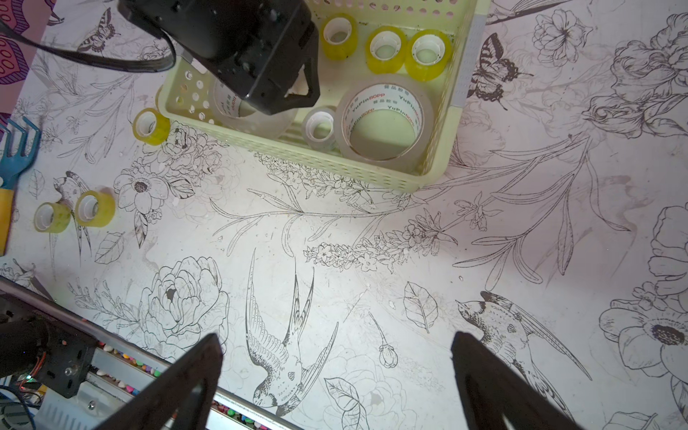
gripper axis vs the small yellow tape roll at pixel x=338, y=34: inside 2 inches?
No.
Is the separation between the pale yellow-green storage box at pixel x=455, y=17 and the tool tip below 20 inches?
Yes.
From the fingertips, how far forward (along the gripper axis) is the small yellow tape roll at pixel x=338, y=34? Answer in inches.
12.4
